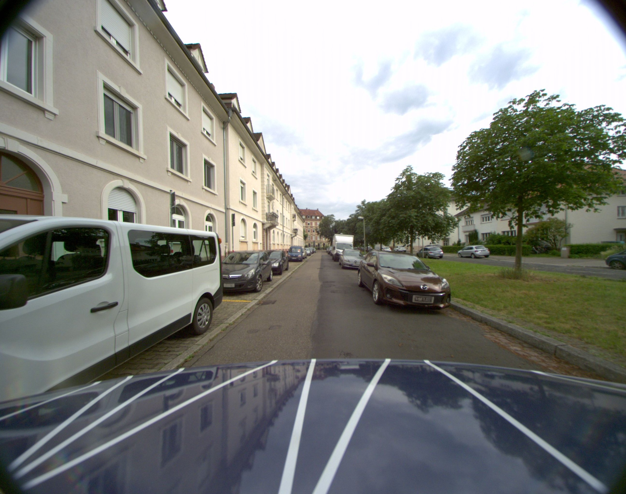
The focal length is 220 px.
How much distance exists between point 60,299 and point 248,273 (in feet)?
17.8

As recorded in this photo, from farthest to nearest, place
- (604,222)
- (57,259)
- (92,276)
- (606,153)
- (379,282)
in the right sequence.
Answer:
(604,222), (606,153), (379,282), (92,276), (57,259)

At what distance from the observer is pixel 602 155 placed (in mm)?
7103

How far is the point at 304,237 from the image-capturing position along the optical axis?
78.1m

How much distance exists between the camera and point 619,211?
2280cm

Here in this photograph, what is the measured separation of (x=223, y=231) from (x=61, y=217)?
29.1ft

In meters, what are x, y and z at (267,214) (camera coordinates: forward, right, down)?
(22.83, -4.83, -3.62)

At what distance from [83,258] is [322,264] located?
47.4ft

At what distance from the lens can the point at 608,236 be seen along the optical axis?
22.8 metres

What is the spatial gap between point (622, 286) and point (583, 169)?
186 inches

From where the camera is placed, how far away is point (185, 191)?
34.4 ft

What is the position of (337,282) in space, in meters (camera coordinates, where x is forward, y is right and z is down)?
(8.25, 0.86, 1.25)

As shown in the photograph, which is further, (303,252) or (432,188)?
(303,252)

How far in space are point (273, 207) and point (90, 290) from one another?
2252 cm

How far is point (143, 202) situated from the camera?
793 centimetres

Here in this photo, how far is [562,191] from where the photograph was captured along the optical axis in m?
7.69

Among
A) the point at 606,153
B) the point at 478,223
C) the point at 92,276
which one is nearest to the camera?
the point at 92,276

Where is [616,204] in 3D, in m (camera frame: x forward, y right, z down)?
(22.72, 31.24, -4.63)

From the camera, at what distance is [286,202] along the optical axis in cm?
3773

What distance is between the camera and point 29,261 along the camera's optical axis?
1765 mm

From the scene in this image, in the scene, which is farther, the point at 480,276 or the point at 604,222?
the point at 604,222

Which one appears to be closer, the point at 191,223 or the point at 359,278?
the point at 359,278

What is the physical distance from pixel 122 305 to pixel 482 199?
1343 centimetres
